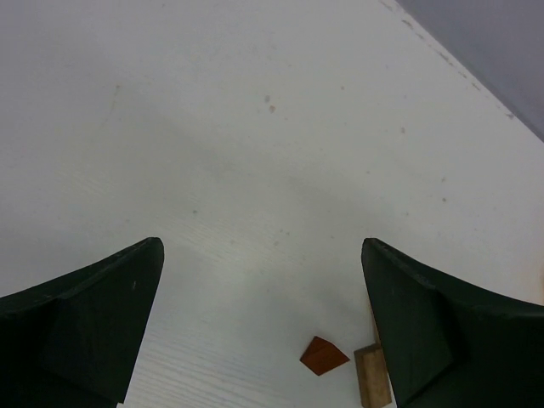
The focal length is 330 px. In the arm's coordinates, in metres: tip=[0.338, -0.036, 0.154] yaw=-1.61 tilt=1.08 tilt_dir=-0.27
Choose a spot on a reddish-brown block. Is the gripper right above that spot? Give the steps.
Reddish-brown block: at (321, 356)
Spot straight below the gripper: (192, 264)
Gap right in the picture ≈ 0.130 m
Gap up in the picture ≈ -0.089 m
Picture right, in the arm's axes = (cos(yaw), sin(yaw)) = (cos(-1.61), sin(-1.61)) = (-0.039, -0.999)
Picture up, in the arm's axes = (-sin(yaw), cos(yaw)) = (0.999, -0.039)
Move = gap right × picture right + gap up × picture up = 0.130 × (-0.039, -0.999) + (-0.089) × (0.999, -0.039) = (-0.094, -0.126) m
New position = tip + move = (0.338, -0.036) + (-0.094, -0.126) = (0.244, -0.162) m
Distance to move = √((-0.094)² + (-0.126)²) = 0.157 m
Lined up (within 0.02 m)? 0.157 ≥ 0.02, so no
